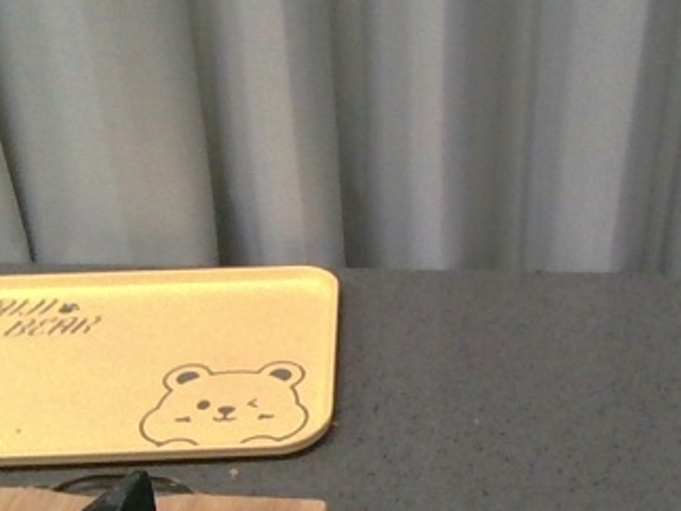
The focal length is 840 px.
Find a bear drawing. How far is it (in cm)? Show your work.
Position in the image: (235, 406)
Edges: (156, 405), (299, 402)
Apparent span = sqrt((299 - 156)^2 + (405 - 402)^2) = 143 px
Physical span ≈ 9.5 cm
Depth = focal length * physical span / apparent span = 840 * 9.5 / 143 = 55.8 cm
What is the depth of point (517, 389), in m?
0.572
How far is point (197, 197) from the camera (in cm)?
71.0
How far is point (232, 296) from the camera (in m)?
0.688
